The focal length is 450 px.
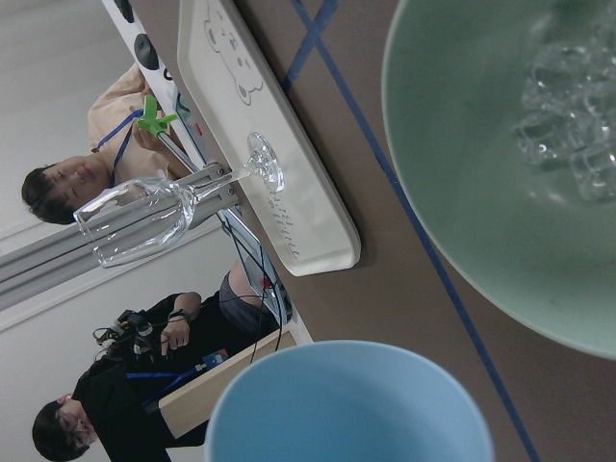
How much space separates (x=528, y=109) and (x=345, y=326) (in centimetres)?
33.4

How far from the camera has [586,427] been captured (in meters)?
0.227

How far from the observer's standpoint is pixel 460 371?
0.313 meters

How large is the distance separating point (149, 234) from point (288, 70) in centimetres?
35.2

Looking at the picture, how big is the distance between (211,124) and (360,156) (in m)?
0.363

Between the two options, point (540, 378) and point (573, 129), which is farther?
point (540, 378)

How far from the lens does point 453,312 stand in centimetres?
30.2

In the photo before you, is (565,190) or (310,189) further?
(310,189)

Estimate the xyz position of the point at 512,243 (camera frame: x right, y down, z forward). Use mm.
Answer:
(88, 4, 193)

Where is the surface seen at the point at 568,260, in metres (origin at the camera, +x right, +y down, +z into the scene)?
(0.107, 0.011, 0.184)

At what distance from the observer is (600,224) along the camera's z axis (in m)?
0.180

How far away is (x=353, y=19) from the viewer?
0.305m

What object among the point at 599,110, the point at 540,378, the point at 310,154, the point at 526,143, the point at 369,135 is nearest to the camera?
the point at 599,110

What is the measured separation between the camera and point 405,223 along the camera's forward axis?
32.4cm

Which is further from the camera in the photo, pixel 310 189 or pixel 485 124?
pixel 310 189

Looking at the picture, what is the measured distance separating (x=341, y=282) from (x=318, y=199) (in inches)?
3.48

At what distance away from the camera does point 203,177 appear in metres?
0.691

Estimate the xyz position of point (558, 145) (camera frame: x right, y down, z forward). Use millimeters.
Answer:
(103, -36, 184)

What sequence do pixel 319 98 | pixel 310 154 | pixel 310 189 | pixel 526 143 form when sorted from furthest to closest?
1. pixel 310 189
2. pixel 310 154
3. pixel 319 98
4. pixel 526 143

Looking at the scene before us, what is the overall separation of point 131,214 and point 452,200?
54.9 centimetres

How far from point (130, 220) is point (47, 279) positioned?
14.0 cm

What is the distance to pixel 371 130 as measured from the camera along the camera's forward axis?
1.075ft

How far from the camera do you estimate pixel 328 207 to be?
425 mm
